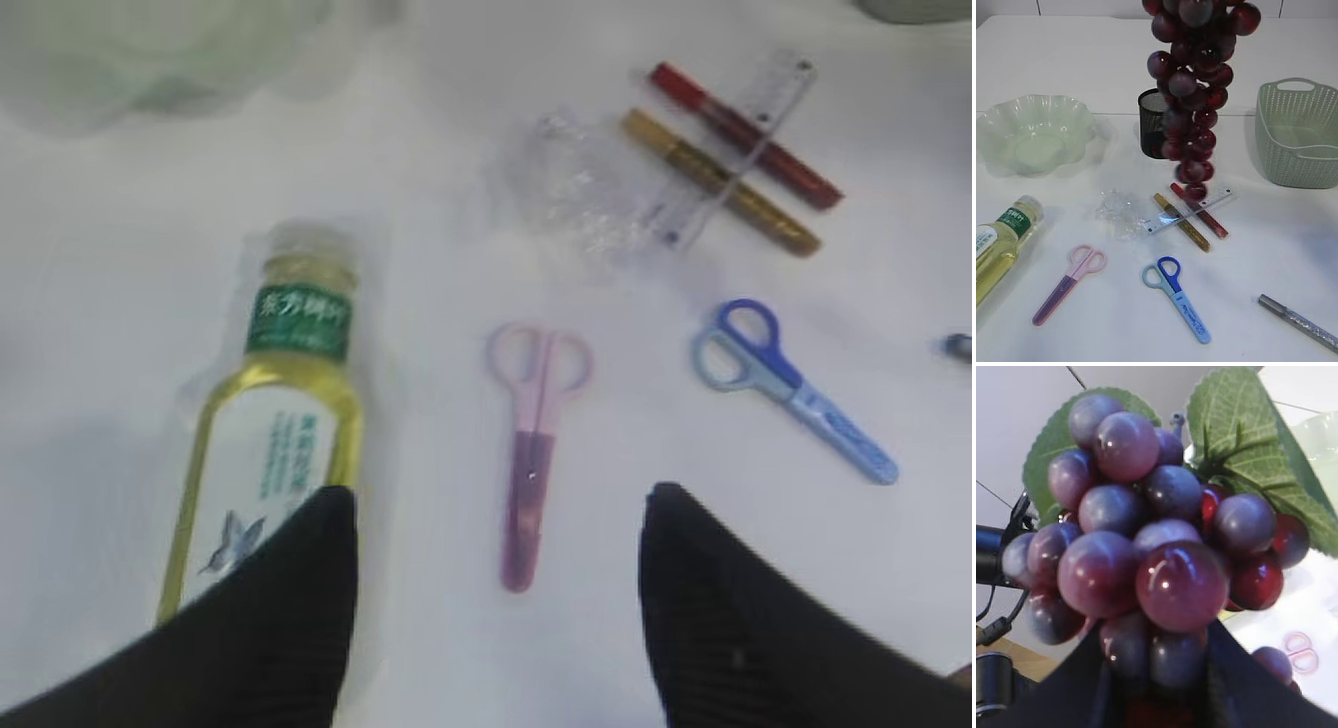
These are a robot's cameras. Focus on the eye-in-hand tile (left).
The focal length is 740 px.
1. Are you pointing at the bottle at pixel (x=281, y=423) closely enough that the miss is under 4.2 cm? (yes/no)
No.
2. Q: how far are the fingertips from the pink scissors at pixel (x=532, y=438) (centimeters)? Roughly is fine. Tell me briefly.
That's about 23 cm.
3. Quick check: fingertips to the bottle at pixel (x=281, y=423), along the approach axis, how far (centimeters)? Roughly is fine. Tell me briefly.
Estimated 14 cm.
